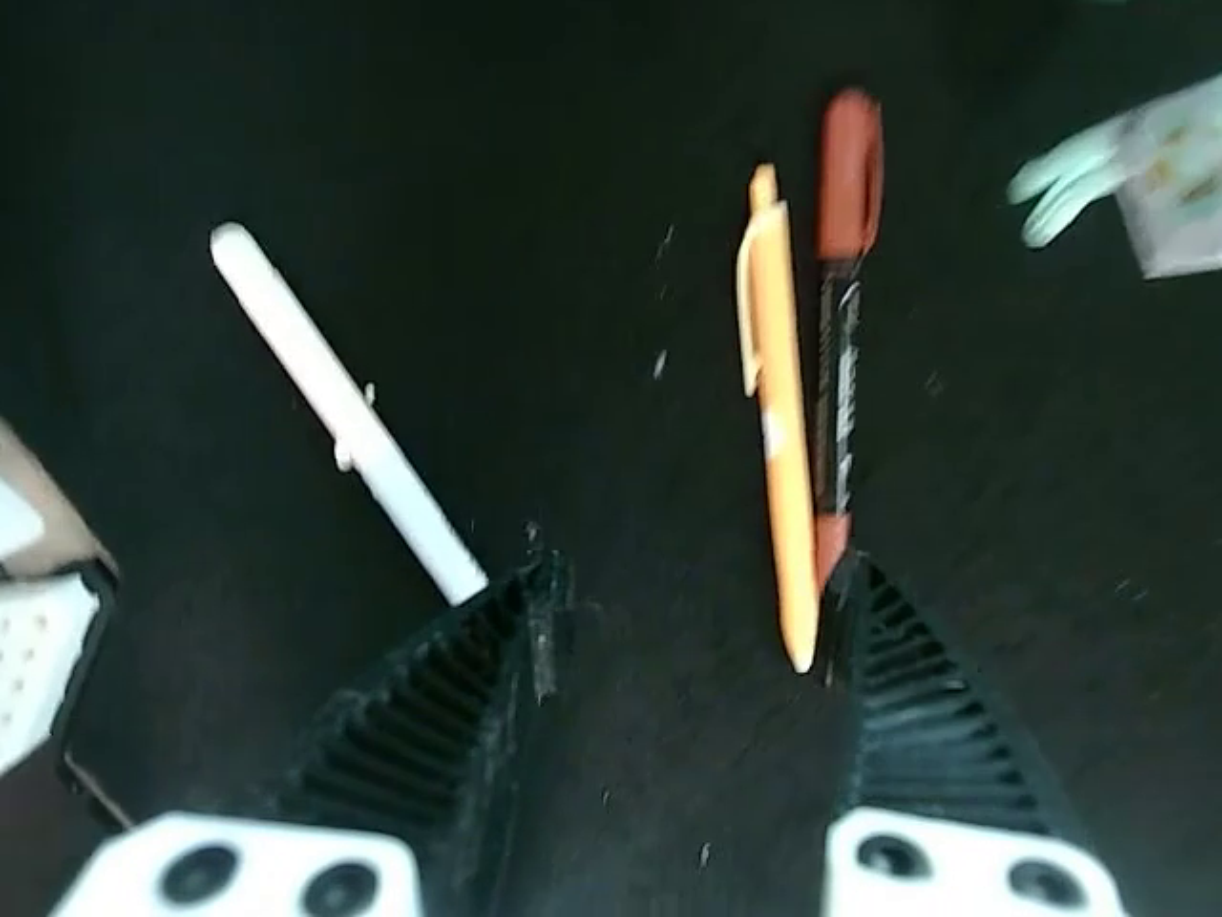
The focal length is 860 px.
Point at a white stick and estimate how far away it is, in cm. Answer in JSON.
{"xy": [270, 304], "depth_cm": 25.4}
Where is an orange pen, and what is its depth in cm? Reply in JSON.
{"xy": [766, 256], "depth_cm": 25.8}
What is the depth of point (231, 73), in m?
0.247
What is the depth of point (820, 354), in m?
0.267
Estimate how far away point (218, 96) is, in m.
0.247
